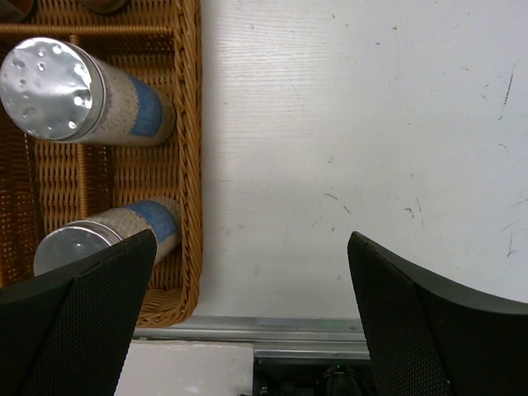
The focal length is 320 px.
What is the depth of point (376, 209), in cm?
34.8
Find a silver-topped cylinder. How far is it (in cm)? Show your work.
Location: (64, 96)
Edge pixels: (78, 142), (95, 58)
Apparent size = √((95 - 78)² + (142 - 58)²) = 86 px
Physical size ≈ 5.1 cm
Distance from the camera = focal length × physical size / apparent size = 320 × 5.1 / 86 = 19.0 cm
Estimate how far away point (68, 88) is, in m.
0.182
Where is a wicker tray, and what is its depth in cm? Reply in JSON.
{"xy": [54, 185], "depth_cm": 34.5}
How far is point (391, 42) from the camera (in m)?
0.322
